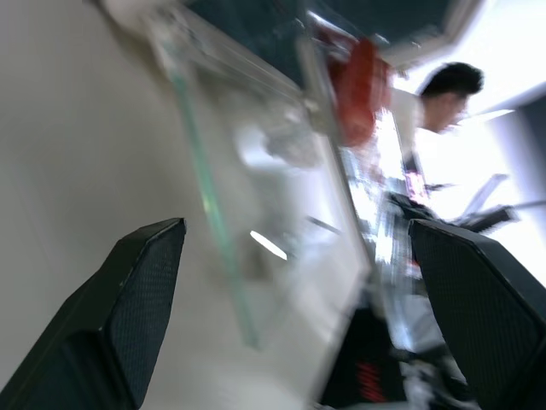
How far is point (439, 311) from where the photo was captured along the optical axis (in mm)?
84

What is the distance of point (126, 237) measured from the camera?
0.08 metres

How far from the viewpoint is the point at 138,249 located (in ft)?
0.23

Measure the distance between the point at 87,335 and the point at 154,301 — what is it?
0.02 meters

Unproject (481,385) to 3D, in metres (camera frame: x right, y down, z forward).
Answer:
(0.043, 0.037, 0.068)

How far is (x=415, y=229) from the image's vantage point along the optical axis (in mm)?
102

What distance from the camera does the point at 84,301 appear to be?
6.0 cm

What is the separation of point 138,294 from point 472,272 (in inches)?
2.77

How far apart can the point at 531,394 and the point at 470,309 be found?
17 millimetres

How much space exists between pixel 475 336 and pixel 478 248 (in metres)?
0.02

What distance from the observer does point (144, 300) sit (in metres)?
0.07

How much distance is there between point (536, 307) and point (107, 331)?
0.07 metres

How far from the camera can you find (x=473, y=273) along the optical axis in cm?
7.1

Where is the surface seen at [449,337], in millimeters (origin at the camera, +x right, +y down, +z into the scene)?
(42, 31, 79)

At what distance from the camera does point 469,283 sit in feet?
0.24

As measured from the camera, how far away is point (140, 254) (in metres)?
0.07

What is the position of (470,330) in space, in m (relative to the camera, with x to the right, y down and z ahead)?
(0.042, 0.026, 0.071)
